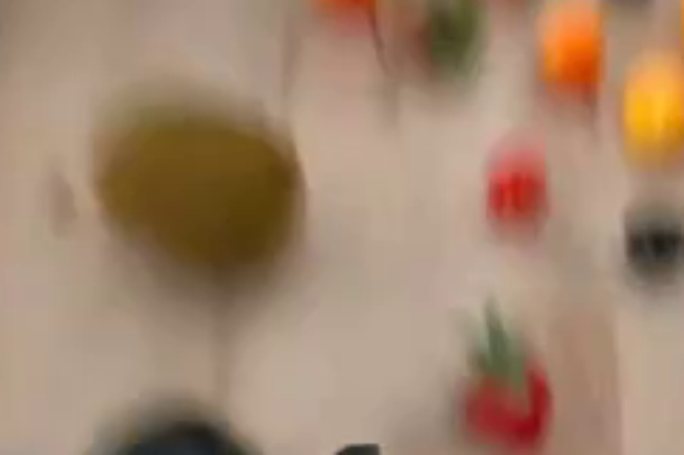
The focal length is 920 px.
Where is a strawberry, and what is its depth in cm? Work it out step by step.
Position in the image: (507, 408)
Edges: (473, 373), (551, 388)
Span in pixels = sqrt((551 - 473)^2 + (388 - 373)^2) = 79 px
True span ≈ 2.6 cm
Distance = focal length * true span / span in pixels = 920 * 2.6 / 79 = 30.3 cm
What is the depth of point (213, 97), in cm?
36.3
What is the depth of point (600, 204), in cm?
35.7
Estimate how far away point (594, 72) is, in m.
0.38
